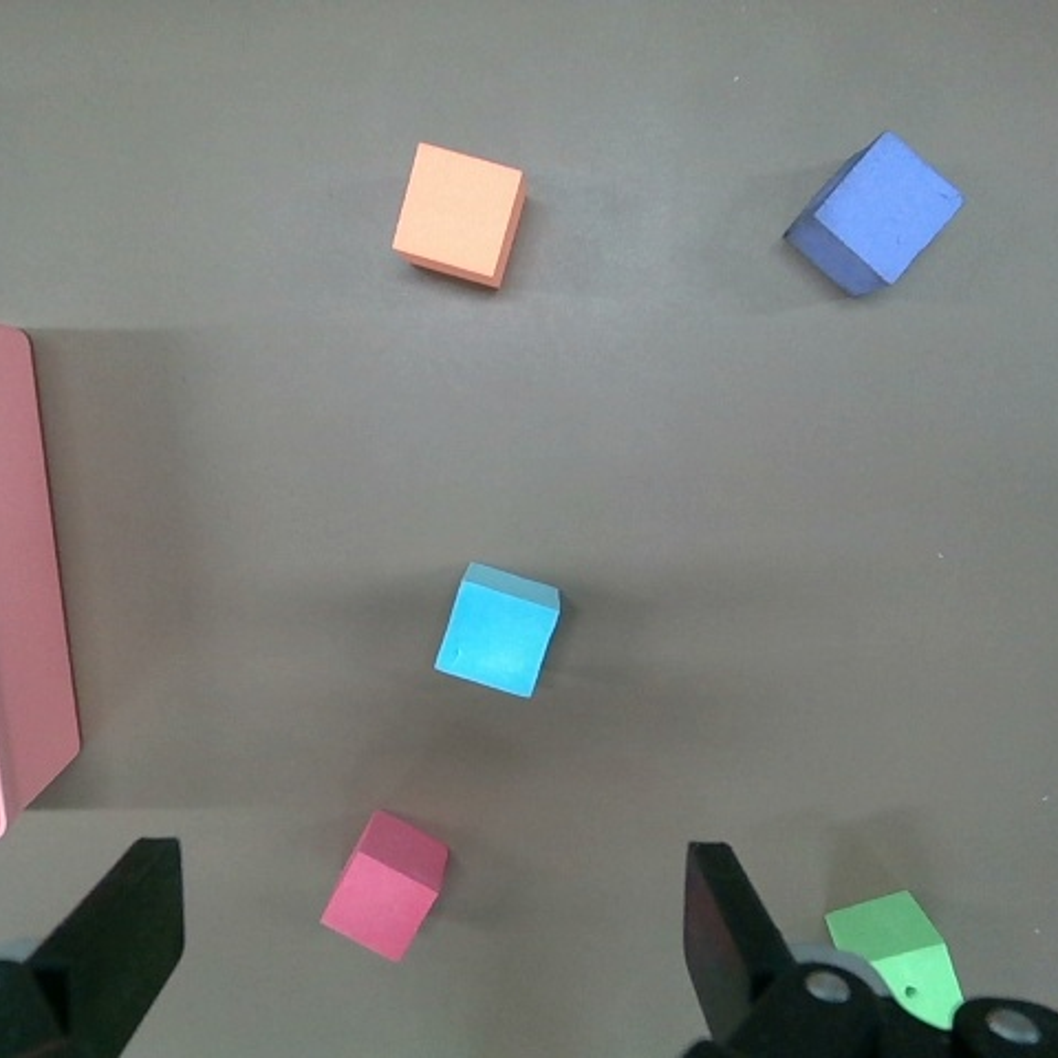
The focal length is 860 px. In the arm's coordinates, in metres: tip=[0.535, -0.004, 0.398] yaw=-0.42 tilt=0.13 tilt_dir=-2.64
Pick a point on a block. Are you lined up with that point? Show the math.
Block: at (889, 203)
Where the gripper would land: (523, 516)
Error right in the picture ≈ 0.204 m
Error up in the picture ≈ 0.180 m
Picture right, in the arm's axes = (cos(yaw), sin(yaw)) = (cos(-0.42), sin(-0.42)) = (0.913, -0.408)
Picture up, in the arm's axes = (-sin(yaw), cos(yaw)) = (0.408, 0.913)
Move = error right · picture right + error up · picture up = 0.204 · (0.913, -0.408) + 0.180 · (0.408, 0.913) = (0.260, 0.081) m
Goal = tip + move = (0.535, -0.004) + (0.260, 0.081) = (0.795, 0.077) m
Length of the move = √(0.260² + 0.081²) = 0.272 m
Lined up (within 0.02 m)? 0.272 ≥ 0.02, so no
